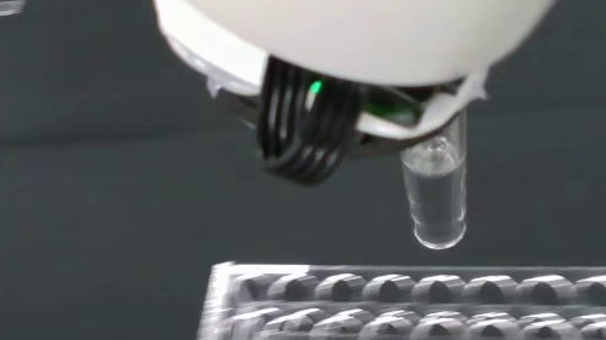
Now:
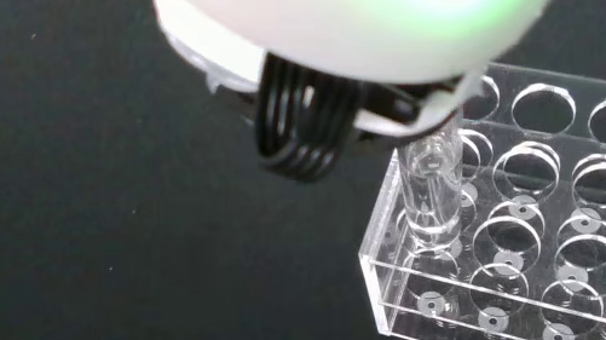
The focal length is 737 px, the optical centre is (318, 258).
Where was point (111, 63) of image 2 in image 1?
[9, 305]
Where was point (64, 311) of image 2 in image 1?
out of view
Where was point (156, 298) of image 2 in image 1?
out of view
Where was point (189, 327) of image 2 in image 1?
out of view
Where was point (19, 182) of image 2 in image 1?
out of view
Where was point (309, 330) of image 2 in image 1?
out of view
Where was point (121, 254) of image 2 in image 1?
out of view
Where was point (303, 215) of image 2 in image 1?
out of view
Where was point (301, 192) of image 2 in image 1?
out of view
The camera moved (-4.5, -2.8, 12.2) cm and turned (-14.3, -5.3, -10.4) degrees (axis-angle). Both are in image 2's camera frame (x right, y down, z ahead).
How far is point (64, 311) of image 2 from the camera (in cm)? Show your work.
Same point in image 1: out of view, so can't triangulate
Estimated depth ≈ 31.9 cm
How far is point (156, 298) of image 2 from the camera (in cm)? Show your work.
Same point in image 1: out of view, so can't triangulate
Estimated depth ≈ 31.5 cm
